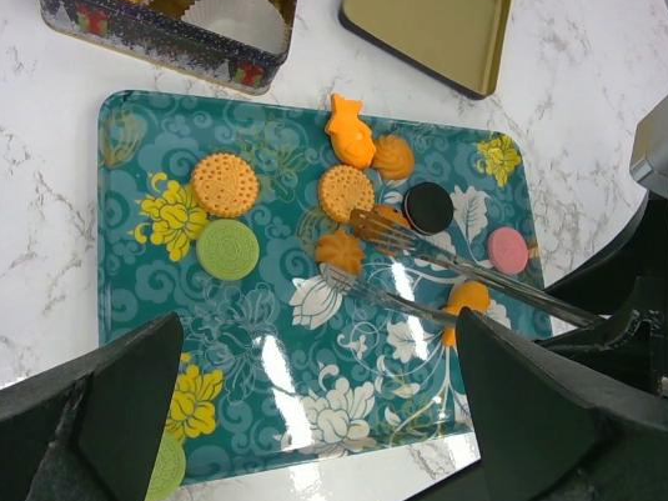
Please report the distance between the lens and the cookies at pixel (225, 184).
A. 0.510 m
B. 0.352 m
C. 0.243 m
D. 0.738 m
B.
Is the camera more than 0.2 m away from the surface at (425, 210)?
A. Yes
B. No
A.
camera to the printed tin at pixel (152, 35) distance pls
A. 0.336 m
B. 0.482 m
A.
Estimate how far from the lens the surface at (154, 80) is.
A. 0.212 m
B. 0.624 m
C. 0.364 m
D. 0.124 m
C.
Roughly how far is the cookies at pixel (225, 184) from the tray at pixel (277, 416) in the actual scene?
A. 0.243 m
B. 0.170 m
B.
